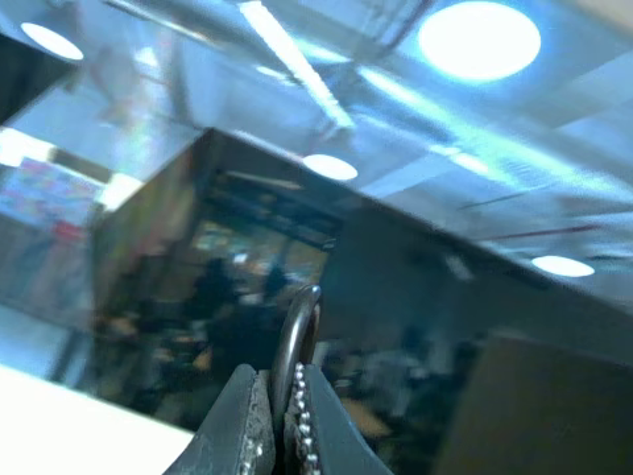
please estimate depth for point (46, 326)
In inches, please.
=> 22.8 inches.
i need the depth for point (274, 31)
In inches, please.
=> I'd say 27.1 inches.
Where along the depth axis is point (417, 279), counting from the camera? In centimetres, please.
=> Depth: 80.5 centimetres.
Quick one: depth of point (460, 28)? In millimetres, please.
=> Maybe 712 millimetres.
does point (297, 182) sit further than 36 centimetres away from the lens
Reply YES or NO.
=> YES
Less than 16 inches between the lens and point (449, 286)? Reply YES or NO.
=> NO
